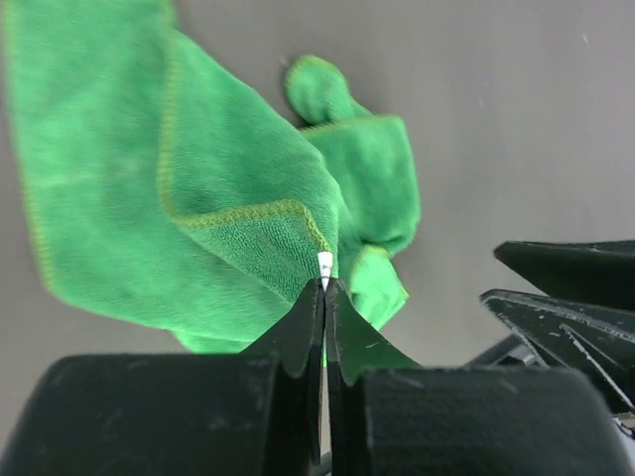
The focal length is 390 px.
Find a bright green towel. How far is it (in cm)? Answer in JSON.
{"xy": [184, 208], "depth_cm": 19.6}
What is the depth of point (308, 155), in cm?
20.9
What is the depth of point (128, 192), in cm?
21.7
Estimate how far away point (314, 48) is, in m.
0.263
